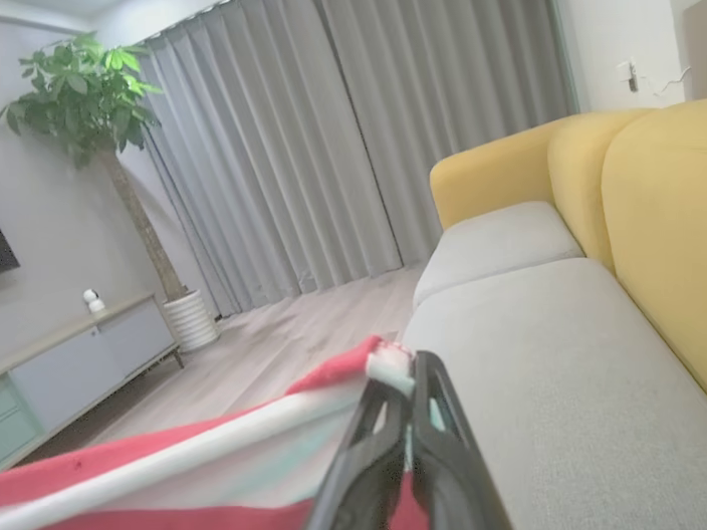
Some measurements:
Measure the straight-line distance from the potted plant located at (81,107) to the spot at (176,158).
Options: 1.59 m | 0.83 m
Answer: 0.83 m
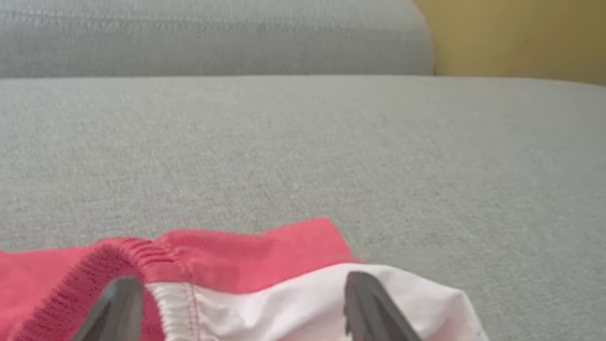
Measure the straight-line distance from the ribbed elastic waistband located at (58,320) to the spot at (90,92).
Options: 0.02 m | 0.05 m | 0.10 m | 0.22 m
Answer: 0.22 m
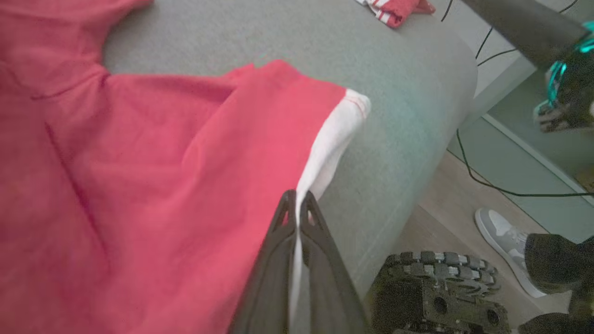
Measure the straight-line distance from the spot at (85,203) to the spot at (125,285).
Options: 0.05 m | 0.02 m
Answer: 0.05 m
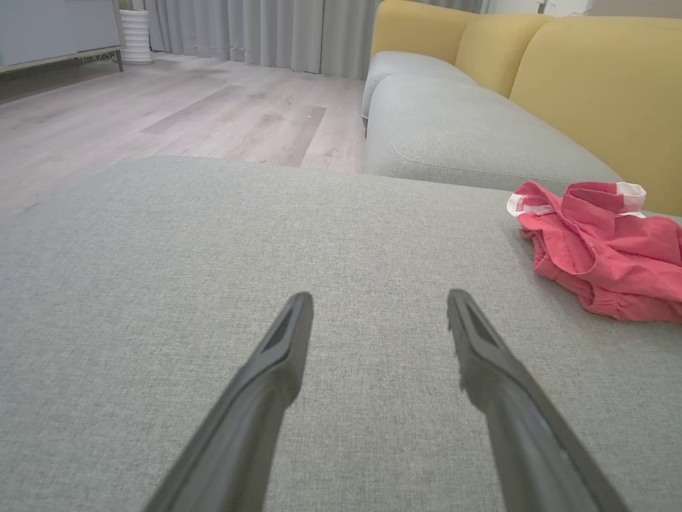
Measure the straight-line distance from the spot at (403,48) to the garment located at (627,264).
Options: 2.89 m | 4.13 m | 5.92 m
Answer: 2.89 m
